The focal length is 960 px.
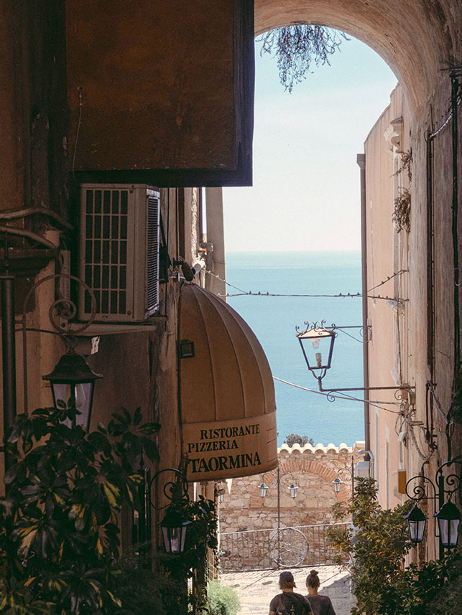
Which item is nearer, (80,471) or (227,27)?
(80,471)

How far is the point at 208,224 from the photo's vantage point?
19.8 meters

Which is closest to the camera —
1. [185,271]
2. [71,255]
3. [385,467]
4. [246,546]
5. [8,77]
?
[8,77]

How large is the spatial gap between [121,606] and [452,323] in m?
5.63

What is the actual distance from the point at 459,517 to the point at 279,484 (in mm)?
15933

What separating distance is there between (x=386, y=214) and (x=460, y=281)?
9492mm

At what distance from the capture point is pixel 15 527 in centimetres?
372

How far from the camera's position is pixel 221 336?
11295mm

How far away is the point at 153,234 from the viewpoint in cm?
589

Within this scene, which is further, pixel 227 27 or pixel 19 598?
pixel 227 27

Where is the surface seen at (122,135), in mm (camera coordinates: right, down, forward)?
(-671, -1067, 6020)

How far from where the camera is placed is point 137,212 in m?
5.55

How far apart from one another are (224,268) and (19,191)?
1642cm

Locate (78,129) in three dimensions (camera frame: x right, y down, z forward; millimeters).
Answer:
(-931, -1089, 5951)

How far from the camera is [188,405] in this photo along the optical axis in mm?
10945

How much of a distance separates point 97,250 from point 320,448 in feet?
61.2

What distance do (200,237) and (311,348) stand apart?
3.76 m

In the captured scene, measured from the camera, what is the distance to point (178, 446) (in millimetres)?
11777

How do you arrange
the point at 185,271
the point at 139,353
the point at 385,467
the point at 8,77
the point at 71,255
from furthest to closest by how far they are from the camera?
1. the point at 385,467
2. the point at 185,271
3. the point at 139,353
4. the point at 71,255
5. the point at 8,77

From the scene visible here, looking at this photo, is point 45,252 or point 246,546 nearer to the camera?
point 45,252

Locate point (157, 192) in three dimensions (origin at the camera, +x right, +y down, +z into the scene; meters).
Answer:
(-0.45, -0.71, 6.03)

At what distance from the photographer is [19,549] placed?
11.8 feet

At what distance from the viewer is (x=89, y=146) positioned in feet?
19.7
